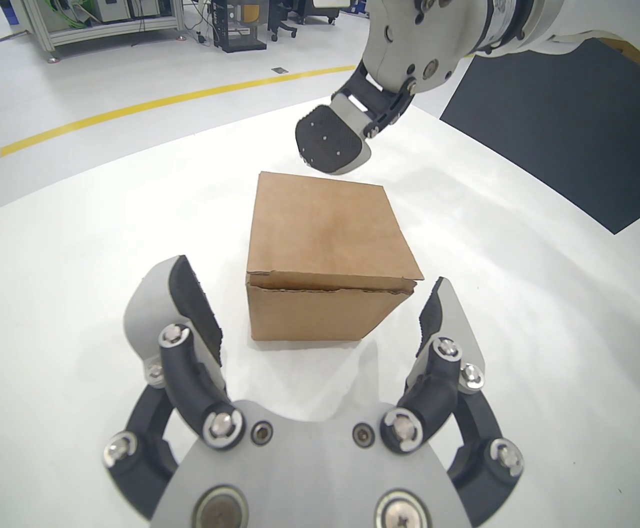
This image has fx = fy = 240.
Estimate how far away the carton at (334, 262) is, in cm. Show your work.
Actual size ≈ 8.1 cm
Edges: (248, 254), (421, 272)
Size in the image = √((421 − 248)² + (272 − 254)²) = 174 px
Distance from the camera = focal length × actual size / size in the image = 240 × 8.1 / 174 = 11.2 cm
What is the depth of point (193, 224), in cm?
22.1
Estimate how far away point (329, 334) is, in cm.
17.2
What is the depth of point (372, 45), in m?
0.138
